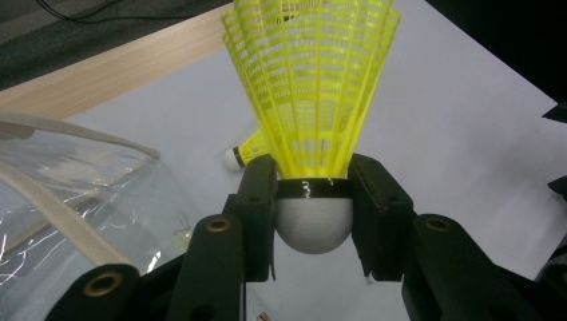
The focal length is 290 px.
Where along the depth axis is the point at (154,111), counting from the camera (centimetres)?
It's about 37.3 centimetres away.
The point at (526,123) and the point at (154,111): distance (centimetres)?
I get 55.2 centimetres.
What is the depth value of the point at (78,38) (centimetres)?
Close to 123.3 centimetres.
Okay, the point at (516,103) versus the point at (401,161): which one's closer to the camera?
Going with the point at (401,161).
